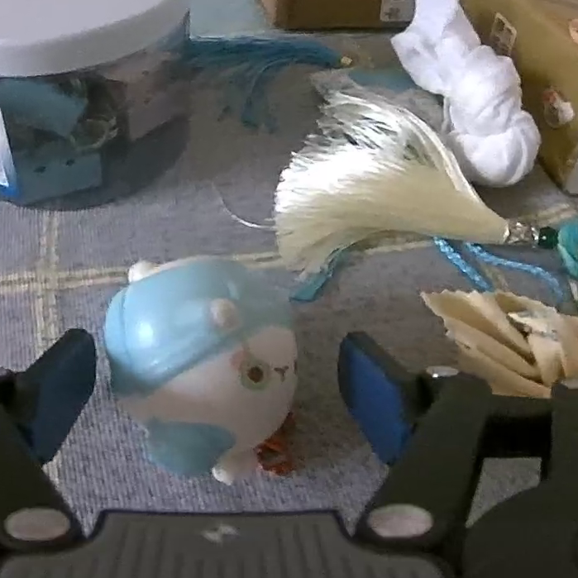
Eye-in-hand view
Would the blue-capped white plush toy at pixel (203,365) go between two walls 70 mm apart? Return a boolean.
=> True
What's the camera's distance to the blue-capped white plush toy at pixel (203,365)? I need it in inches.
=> About 4.9 in.
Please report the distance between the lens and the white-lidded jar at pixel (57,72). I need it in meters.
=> About 0.182 m.
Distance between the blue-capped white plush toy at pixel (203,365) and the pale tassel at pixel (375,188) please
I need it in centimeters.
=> Looks like 10.7 cm.
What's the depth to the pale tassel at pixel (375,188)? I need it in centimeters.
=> 20.8 cm, roughly.
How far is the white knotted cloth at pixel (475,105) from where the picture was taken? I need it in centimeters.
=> Roughly 20.6 cm.
